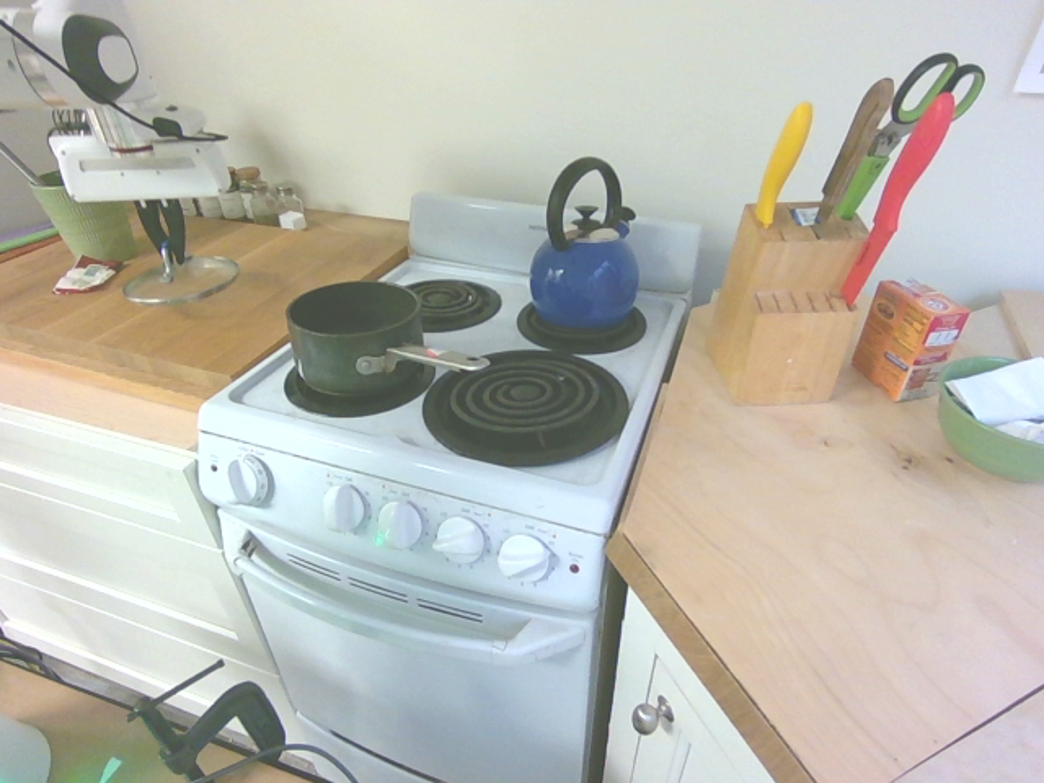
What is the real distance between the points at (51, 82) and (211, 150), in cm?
18.4
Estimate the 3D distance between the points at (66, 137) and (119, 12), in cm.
18.0
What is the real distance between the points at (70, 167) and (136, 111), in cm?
13.0
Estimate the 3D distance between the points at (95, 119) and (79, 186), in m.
0.108
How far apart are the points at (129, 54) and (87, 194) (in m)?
0.212
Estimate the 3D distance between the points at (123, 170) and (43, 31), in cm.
20.0
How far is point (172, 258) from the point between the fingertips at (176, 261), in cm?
1.1
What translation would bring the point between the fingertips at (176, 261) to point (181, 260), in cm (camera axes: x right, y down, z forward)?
1.2, 0.0, -0.9
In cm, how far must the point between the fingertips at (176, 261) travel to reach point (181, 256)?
1.7
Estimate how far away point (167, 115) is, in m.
0.771
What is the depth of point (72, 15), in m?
0.640
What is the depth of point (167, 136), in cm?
77.7
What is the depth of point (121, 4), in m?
0.720
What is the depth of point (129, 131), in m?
0.763
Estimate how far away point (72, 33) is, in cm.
63.5
